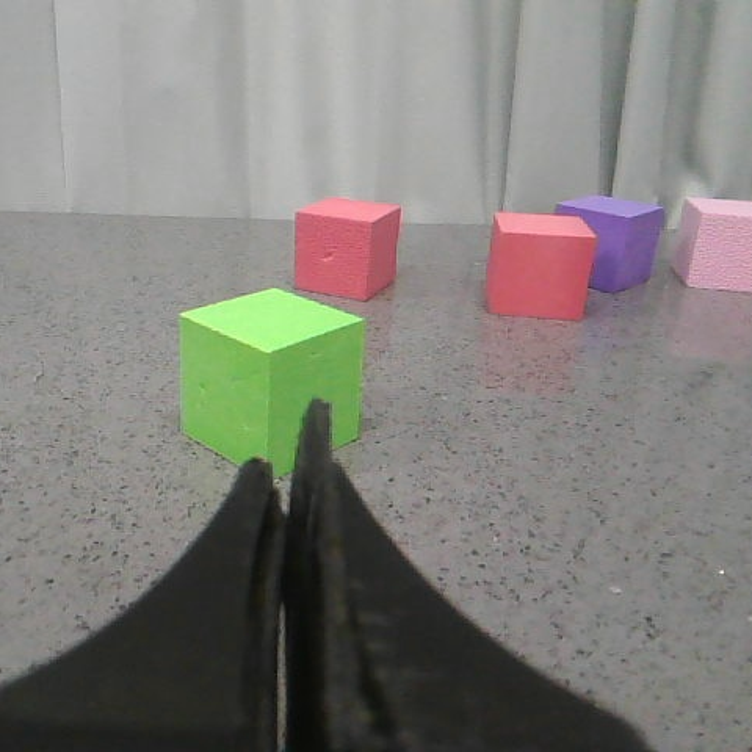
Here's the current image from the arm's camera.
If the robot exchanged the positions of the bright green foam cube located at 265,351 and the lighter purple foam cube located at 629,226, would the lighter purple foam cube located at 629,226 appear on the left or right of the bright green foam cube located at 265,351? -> Left.
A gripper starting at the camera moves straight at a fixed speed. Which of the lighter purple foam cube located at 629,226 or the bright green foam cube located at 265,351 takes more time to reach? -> The lighter purple foam cube.
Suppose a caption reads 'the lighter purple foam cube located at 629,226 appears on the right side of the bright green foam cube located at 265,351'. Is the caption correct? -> Yes.
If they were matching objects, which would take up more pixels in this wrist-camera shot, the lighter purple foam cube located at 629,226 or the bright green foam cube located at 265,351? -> The bright green foam cube.
